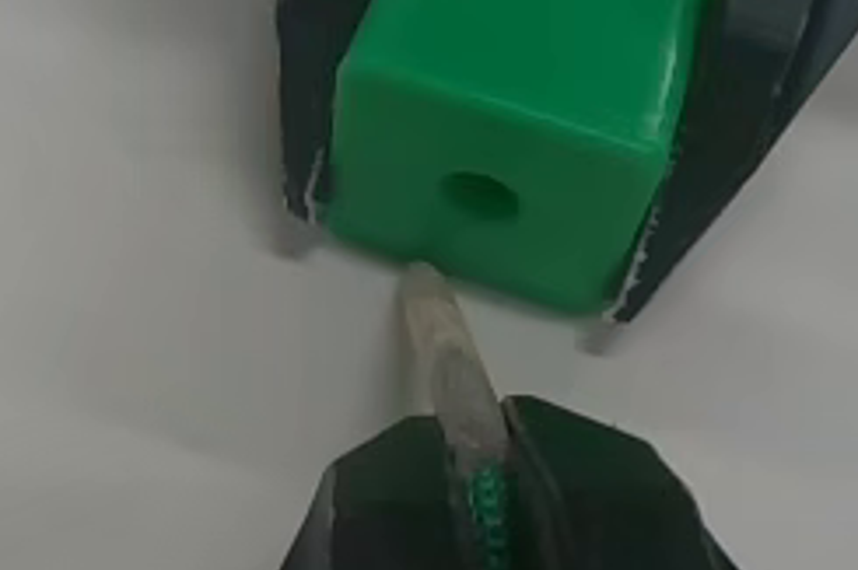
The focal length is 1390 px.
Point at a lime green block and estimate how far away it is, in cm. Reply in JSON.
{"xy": [509, 89], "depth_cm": 12.1}
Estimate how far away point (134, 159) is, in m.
0.145
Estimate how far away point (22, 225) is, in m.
0.139
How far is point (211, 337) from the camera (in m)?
0.135
